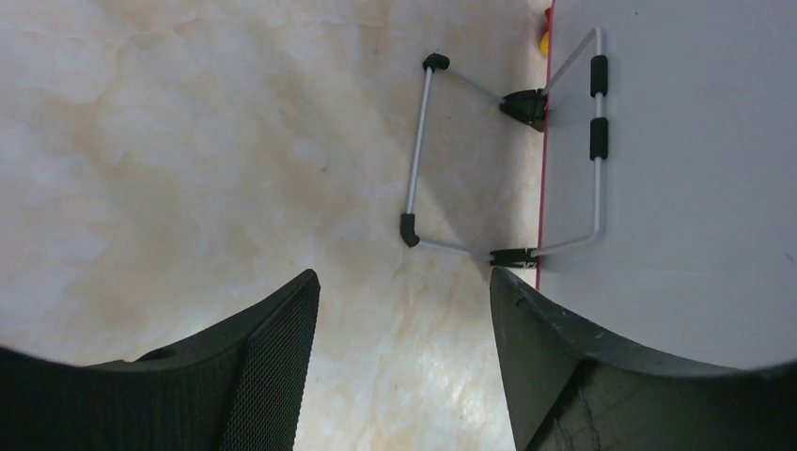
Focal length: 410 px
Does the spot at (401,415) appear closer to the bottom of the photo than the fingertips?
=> Yes.
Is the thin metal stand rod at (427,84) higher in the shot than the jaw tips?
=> Yes.
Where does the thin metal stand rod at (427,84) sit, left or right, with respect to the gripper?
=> Right.
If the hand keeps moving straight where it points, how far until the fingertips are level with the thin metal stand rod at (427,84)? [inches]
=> 8.5 inches.
